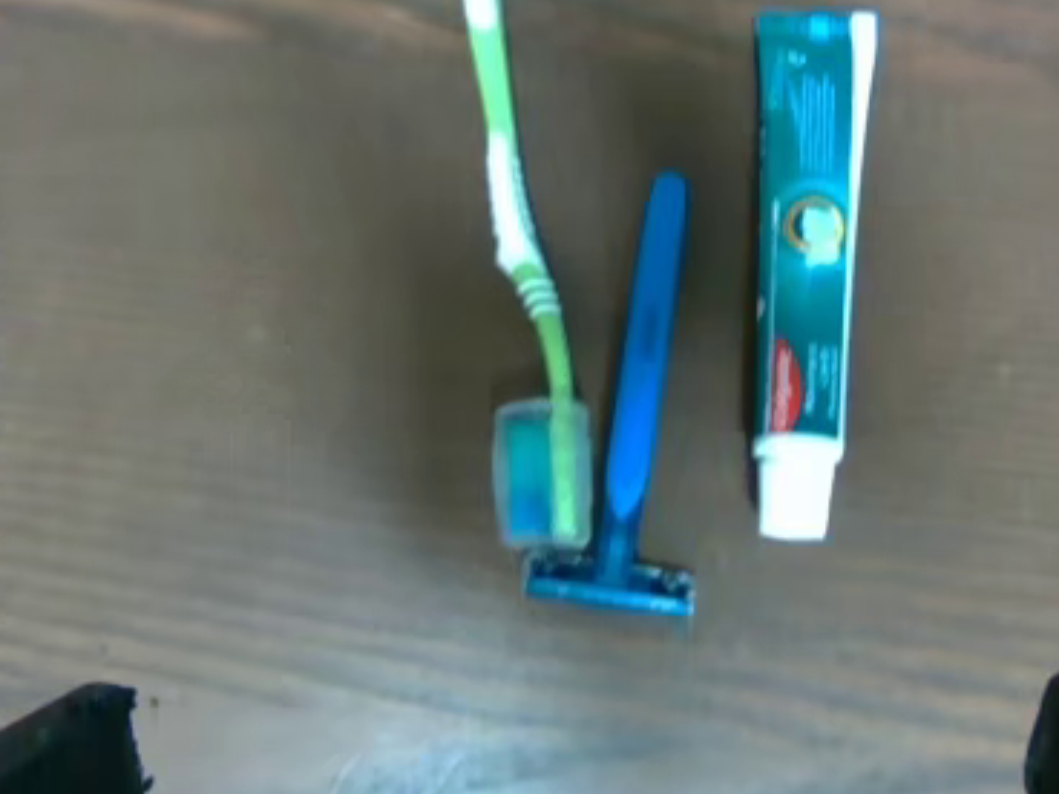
Q1. Give me the width of the toothpaste, please. [cm] Return JSON.
A1. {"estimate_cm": 2}

Q2. What's the camera's distance to the toothbrush @ (516, 243)? [cm] Return JSON.
A2. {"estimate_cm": 25}

Q3. What depth does the camera see the toothpaste at? [cm] Return JSON.
A3. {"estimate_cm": 25}

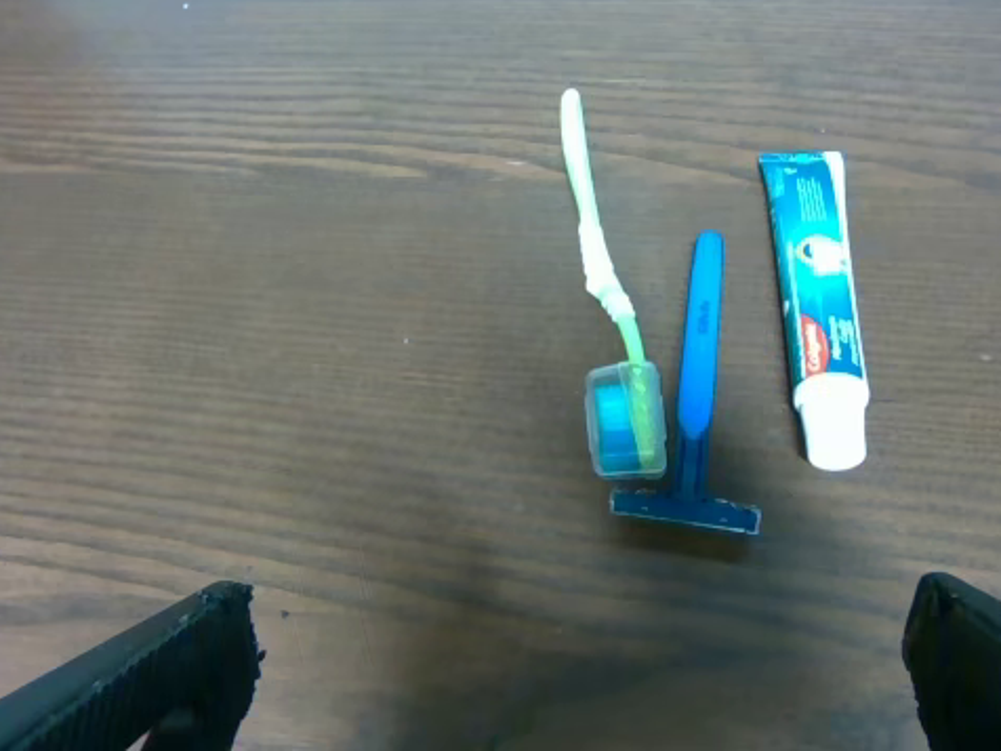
Q4. Give me the width of the toothpaste tube, please. [cm] Return JSON.
A4. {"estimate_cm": 2}

Q5. What's the camera's distance to the toothbrush @ (600, 278)? [cm] Return JSON.
A5. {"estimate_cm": 25}

Q6. What depth does the camera see the blue razor at? [cm] Return JSON.
A6. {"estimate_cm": 19}

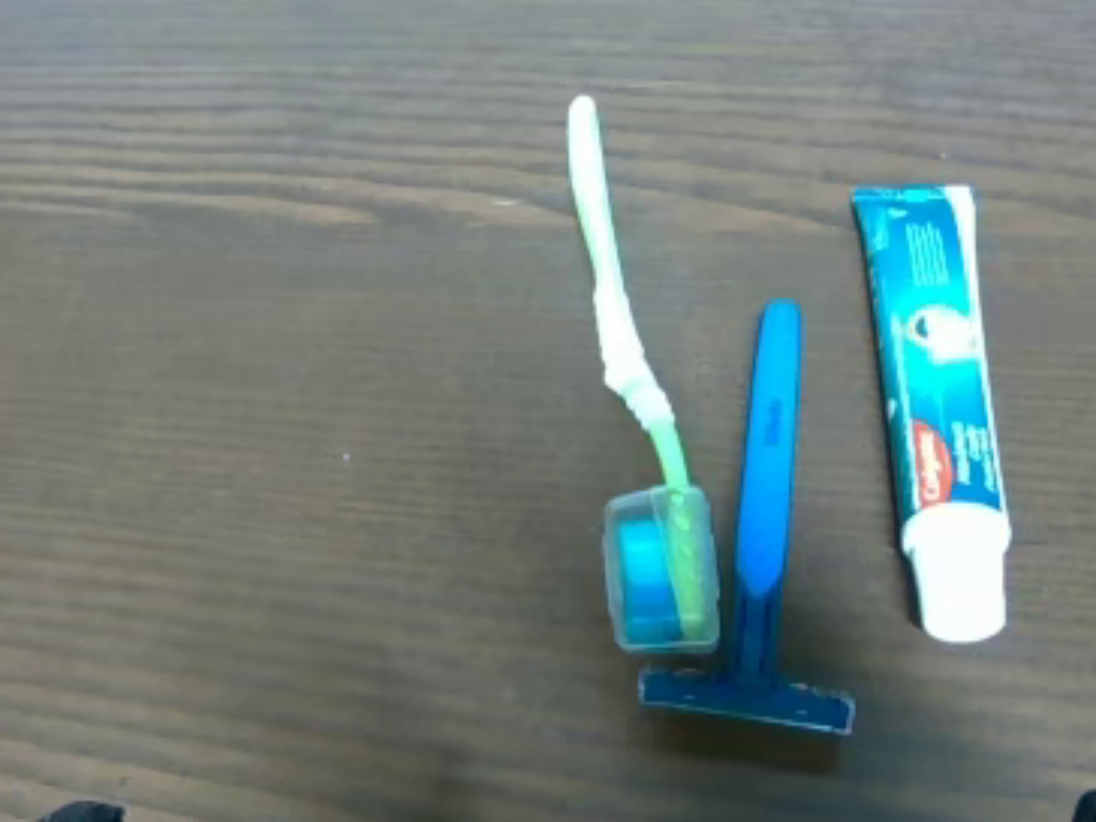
Q7. What's the camera's distance to the toothpaste tube? [cm] Return JSON.
A7. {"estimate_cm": 26}

Q8. What depth does the camera see the blue razor at? [cm] Return JSON.
A8. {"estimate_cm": 19}

